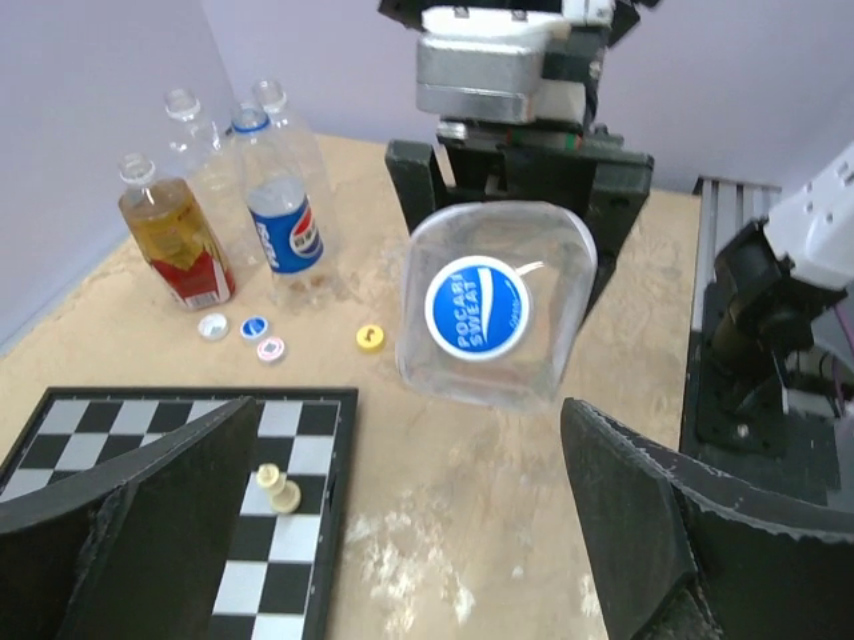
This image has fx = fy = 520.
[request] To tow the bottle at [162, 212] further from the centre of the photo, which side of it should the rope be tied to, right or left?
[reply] left
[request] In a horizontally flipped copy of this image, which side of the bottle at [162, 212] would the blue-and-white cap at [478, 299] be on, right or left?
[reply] left
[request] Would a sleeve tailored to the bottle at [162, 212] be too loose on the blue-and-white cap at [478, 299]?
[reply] yes
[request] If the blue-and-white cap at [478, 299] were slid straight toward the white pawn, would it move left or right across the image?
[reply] left
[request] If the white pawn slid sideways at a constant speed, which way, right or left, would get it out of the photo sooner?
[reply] left
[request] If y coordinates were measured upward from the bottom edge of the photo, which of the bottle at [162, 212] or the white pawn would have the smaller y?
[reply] the white pawn
